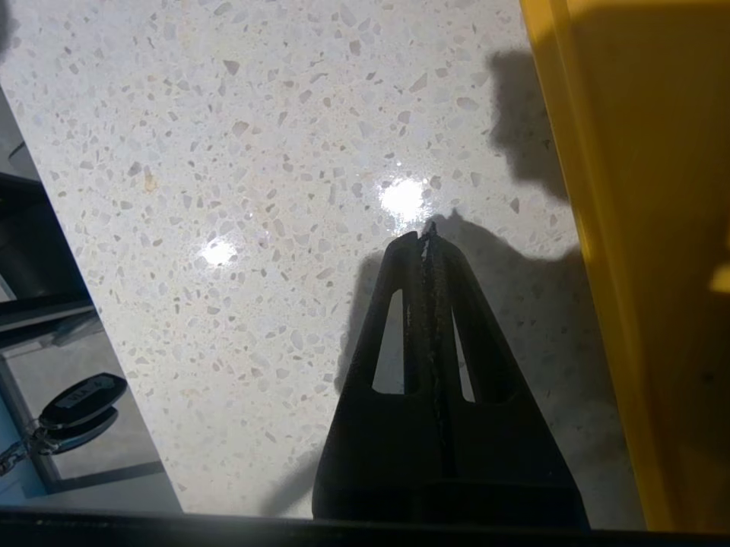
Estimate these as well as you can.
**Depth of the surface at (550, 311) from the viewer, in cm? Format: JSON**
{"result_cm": 14.2}

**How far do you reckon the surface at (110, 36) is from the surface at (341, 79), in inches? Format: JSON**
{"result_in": 3.0}

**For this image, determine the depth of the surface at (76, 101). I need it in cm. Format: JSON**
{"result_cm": 16.3}

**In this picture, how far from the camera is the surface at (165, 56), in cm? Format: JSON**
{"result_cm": 15.2}

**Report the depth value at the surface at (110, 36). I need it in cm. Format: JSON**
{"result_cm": 15.4}

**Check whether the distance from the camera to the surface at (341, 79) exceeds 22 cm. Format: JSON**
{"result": false}

